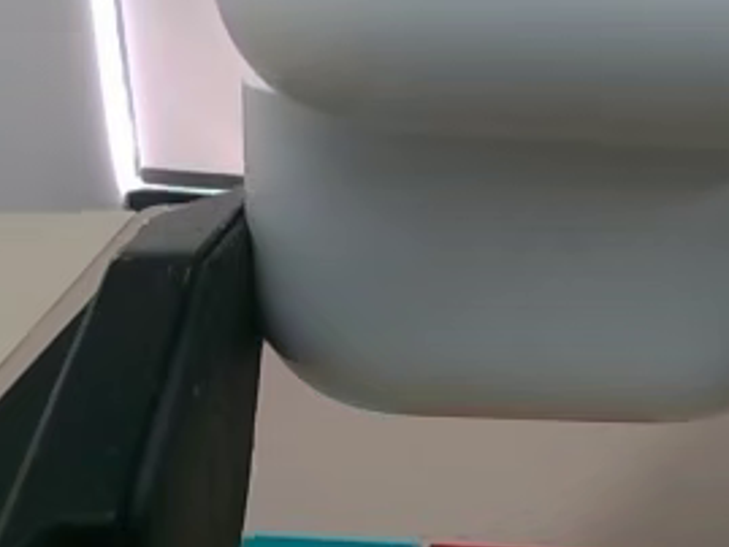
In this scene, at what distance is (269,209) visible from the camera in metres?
0.09

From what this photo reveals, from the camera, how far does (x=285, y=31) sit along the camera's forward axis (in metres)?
0.07

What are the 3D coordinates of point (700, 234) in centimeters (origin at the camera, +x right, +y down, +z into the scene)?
(2.7, -0.3, 8.5)

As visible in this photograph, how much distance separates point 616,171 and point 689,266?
1.0 centimetres

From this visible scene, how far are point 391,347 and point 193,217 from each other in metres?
0.02

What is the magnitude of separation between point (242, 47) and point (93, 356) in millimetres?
24

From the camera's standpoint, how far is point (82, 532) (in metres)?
0.06

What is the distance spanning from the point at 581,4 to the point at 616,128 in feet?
0.04

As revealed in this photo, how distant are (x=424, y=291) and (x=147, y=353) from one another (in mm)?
27

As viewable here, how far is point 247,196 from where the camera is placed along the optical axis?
3.65 inches

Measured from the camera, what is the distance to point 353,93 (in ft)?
0.24

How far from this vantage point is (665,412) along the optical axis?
3.69 inches

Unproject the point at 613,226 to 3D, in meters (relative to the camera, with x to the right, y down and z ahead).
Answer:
(0.020, -0.004, 0.086)

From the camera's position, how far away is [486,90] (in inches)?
2.83

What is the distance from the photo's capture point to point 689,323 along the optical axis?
88 mm

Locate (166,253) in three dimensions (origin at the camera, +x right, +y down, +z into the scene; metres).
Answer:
(-0.015, -0.002, 0.085)

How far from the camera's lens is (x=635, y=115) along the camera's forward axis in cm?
7.2

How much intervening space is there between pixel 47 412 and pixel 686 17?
0.155ft
